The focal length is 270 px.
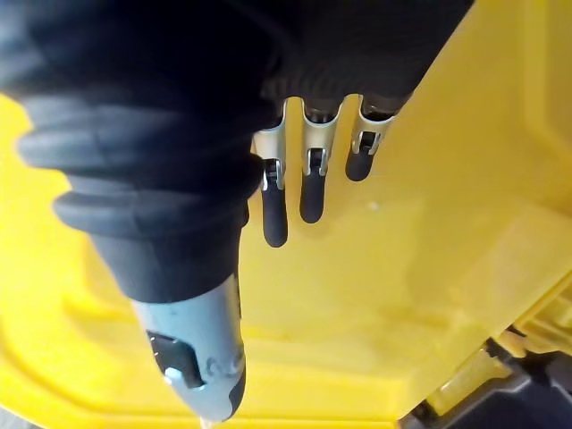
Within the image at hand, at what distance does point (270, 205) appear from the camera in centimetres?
13.8

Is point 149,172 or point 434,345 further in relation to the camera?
point 434,345

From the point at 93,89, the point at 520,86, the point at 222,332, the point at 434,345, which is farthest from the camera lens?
the point at 434,345

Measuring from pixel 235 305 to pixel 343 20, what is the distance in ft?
0.199

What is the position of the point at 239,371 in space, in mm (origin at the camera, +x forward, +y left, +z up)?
(72, 10, -40)

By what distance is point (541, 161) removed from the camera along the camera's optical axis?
18.4cm

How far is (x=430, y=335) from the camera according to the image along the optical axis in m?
0.218

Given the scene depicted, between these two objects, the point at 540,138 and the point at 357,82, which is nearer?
the point at 357,82

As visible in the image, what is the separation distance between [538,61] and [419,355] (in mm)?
218

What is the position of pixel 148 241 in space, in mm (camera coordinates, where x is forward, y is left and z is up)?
(48, 23, -3)

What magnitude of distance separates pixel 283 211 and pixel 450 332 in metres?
0.186

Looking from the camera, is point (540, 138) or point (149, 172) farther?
point (540, 138)

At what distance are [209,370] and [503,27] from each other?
20.9 centimetres

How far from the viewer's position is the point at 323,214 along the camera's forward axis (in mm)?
161

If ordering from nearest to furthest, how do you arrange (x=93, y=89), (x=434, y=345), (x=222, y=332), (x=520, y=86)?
(x=93, y=89), (x=222, y=332), (x=520, y=86), (x=434, y=345)

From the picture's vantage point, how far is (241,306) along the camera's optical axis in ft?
0.571

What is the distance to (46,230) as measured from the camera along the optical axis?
135mm

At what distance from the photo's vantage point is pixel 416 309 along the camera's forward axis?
8.22 inches

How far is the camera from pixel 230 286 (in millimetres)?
61

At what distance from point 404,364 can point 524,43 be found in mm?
235

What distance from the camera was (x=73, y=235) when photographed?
138mm

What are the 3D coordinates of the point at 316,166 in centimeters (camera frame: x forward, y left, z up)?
(13.2, -1.9, 2.7)

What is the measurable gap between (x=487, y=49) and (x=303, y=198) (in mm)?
127
